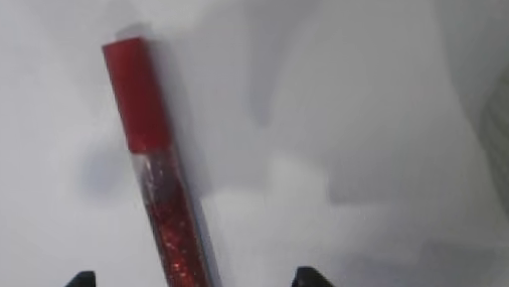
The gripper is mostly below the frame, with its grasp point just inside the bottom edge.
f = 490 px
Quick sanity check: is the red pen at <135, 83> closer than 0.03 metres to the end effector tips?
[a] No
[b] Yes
a
